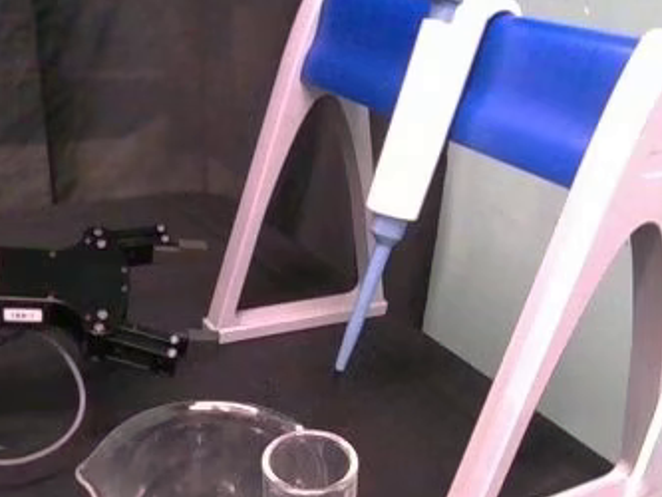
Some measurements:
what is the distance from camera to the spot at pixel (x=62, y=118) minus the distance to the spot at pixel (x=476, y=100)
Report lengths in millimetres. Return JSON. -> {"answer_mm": 414}
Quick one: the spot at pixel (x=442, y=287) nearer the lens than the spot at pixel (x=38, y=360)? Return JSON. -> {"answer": false}
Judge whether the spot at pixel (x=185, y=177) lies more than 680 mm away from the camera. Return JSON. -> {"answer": true}
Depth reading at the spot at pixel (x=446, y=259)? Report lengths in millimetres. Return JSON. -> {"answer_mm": 1078}
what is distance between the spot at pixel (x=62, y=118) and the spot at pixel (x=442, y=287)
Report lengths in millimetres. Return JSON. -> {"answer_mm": 549}
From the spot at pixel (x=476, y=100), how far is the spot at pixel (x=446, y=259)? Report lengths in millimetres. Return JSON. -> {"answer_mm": 661}
